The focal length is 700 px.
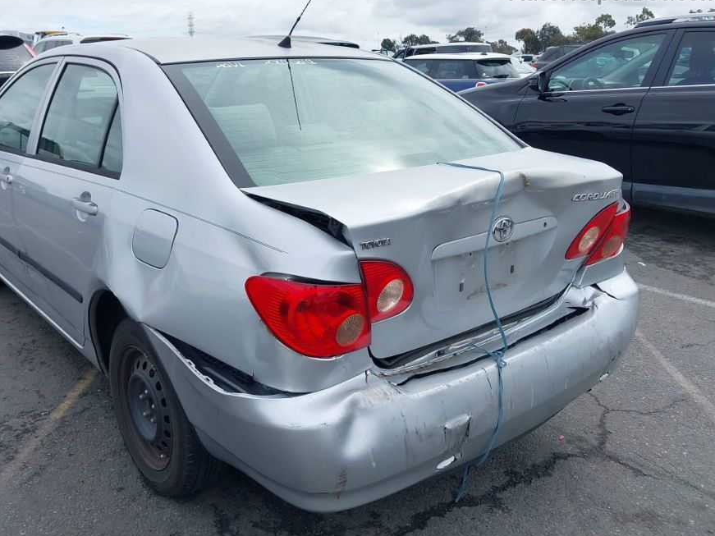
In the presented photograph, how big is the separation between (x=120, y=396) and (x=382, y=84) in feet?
5.48

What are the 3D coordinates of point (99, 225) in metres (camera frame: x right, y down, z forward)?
(-0.96, -0.16, 2.57)

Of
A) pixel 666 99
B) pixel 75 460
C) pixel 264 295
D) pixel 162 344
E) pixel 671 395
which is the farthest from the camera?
pixel 666 99

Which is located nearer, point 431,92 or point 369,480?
point 369,480

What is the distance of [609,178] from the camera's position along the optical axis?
253 centimetres

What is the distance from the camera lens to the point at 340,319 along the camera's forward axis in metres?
1.89

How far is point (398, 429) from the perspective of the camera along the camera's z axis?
1938 millimetres

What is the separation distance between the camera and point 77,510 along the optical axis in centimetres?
250

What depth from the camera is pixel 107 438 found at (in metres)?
2.98

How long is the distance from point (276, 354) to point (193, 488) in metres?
0.85

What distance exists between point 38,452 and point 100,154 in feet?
4.12

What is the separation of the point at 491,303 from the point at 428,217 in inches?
17.5

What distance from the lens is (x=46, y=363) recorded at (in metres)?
3.67

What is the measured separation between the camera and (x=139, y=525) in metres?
2.43

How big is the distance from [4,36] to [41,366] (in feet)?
18.4

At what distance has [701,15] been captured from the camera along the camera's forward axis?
5718 millimetres

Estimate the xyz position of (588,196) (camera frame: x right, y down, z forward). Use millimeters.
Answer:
(796, -247, 2459)

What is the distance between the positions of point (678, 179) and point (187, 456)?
458 centimetres

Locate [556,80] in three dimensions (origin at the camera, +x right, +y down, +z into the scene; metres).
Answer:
(1.80, -1.70, 6.42)

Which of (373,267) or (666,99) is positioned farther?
(666,99)

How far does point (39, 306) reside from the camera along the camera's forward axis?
11.3 feet

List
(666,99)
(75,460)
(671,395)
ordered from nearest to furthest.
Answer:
(75,460)
(671,395)
(666,99)

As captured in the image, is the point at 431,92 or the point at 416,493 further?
the point at 431,92
